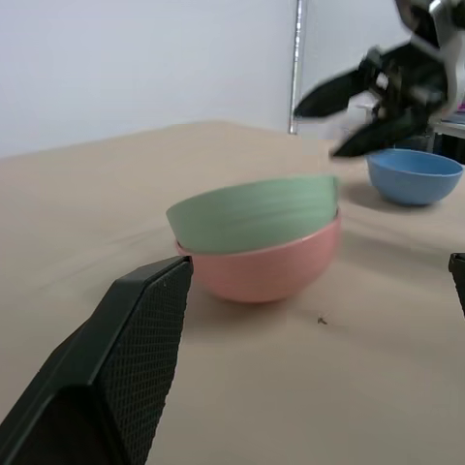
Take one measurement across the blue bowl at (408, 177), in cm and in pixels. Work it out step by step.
Real size ≈ 11.2 cm
Endpoints: (368, 173), (457, 182)
Size in pixels = √((457 - 368)² + (182 - 173)²) = 89 px
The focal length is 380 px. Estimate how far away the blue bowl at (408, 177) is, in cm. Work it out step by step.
Distance = focal length × real size / size in pixels = 380 × 11.2 / 89 = 47.8 cm
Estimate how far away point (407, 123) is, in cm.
28.1
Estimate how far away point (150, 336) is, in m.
0.072
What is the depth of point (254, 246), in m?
0.242
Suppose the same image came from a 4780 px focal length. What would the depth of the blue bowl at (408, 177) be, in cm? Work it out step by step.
Distance = focal length × real size / size in pixels = 4780 × 11.2 / 89 = 601.5 cm
